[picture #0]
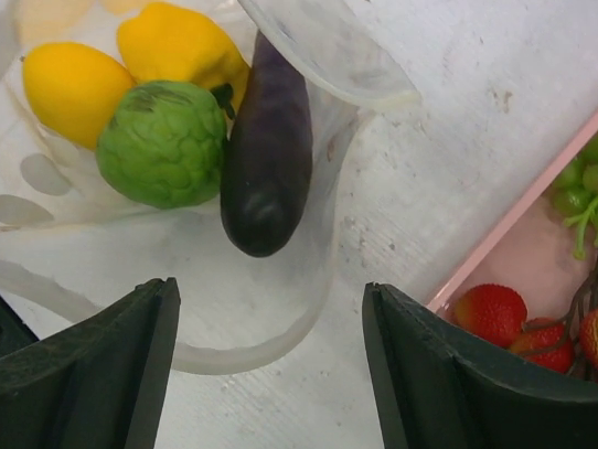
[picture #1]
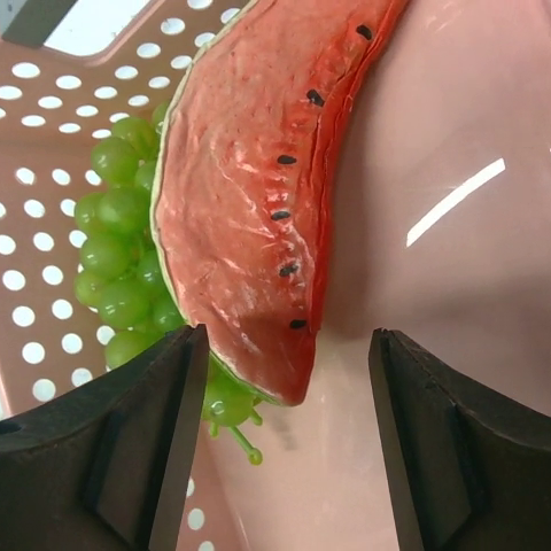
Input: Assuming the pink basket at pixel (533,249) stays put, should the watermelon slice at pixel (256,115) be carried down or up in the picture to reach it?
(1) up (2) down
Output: 2
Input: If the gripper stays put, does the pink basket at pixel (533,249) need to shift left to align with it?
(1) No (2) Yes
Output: 2
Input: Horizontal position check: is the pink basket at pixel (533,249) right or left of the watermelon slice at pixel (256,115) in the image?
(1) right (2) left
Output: 1
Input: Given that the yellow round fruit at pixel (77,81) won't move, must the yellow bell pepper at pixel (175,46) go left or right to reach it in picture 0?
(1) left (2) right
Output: 1
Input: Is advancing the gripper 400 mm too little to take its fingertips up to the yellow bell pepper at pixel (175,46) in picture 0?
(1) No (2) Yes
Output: 1
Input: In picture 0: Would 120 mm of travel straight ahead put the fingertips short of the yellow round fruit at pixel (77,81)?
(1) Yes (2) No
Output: 1
